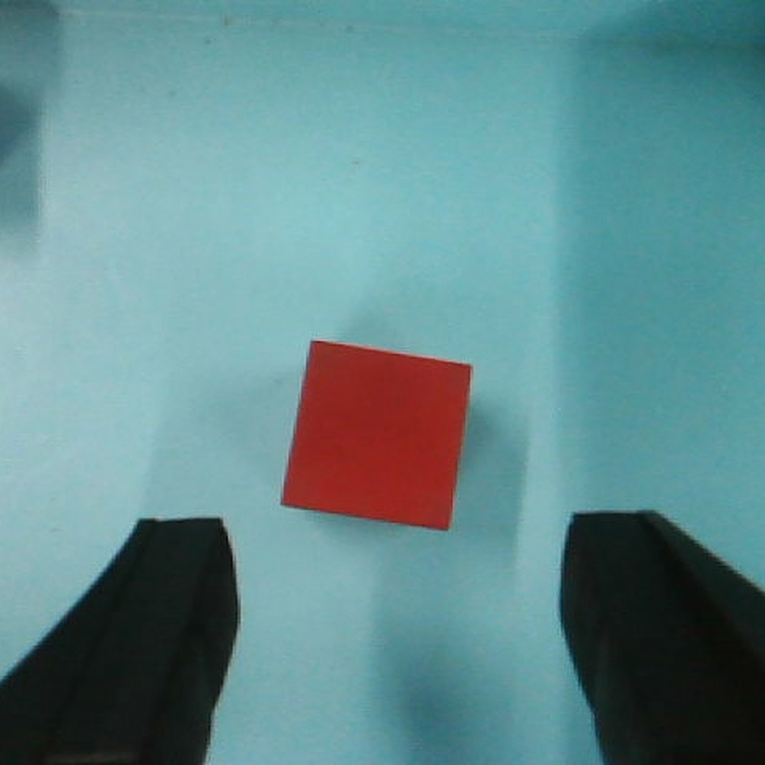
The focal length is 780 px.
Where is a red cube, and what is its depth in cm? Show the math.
Position in the image: (381, 413)
Edges: (365, 517), (391, 352)
Apparent span = √((391 − 365)² + (517 − 352)²) = 167 px
True span ≈ 3.7 cm
Depth = focal length × true span / apparent span = 780 × 3.7 / 167 = 17.3 cm
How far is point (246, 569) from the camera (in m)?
0.199
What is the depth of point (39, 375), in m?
0.203
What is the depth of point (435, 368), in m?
0.175
